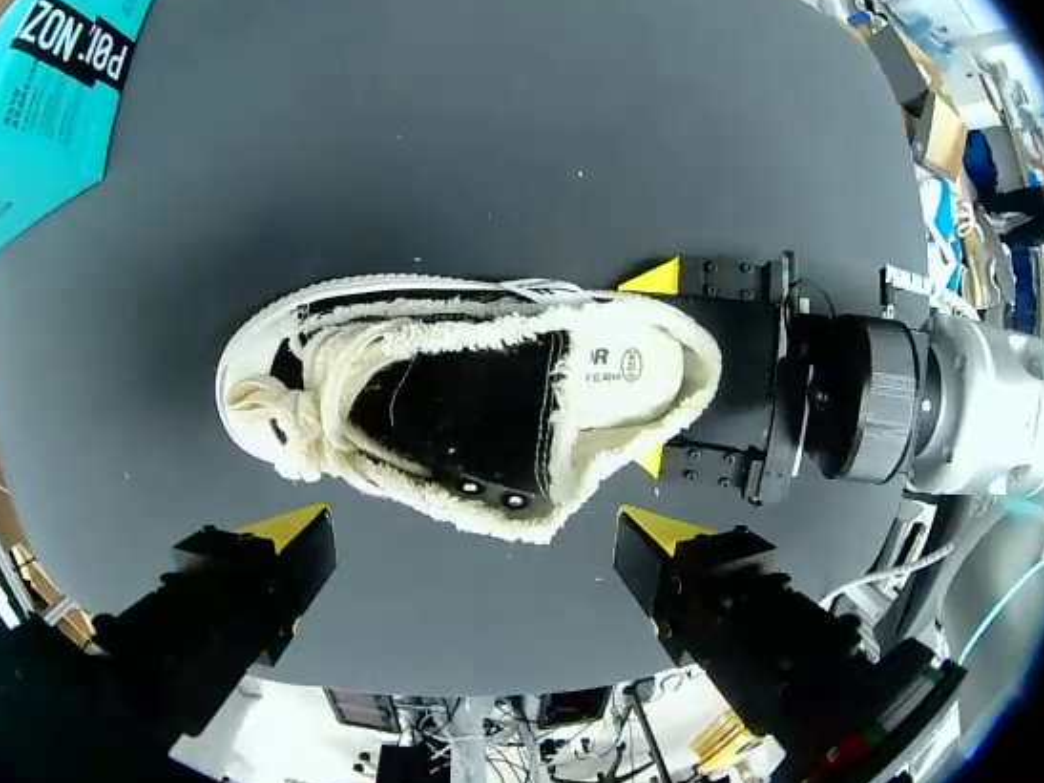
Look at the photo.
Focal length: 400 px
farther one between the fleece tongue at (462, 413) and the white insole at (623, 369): the white insole
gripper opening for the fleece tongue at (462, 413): 5 cm
